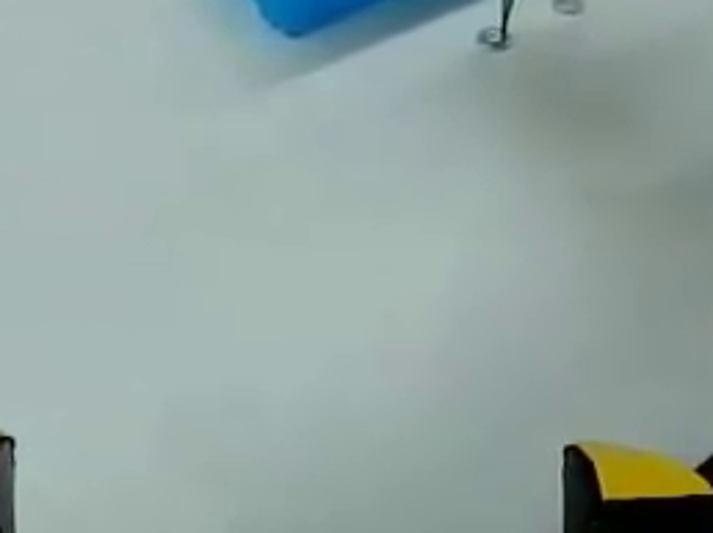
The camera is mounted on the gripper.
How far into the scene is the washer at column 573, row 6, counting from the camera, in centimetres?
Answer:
25.5 cm
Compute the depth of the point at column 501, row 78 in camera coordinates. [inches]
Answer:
9.2 in
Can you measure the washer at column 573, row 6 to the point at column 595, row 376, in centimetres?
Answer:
18.6 cm
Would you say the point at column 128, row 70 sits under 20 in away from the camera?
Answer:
yep
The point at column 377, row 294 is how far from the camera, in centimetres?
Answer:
19.0 cm
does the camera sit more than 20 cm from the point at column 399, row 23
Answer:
yep
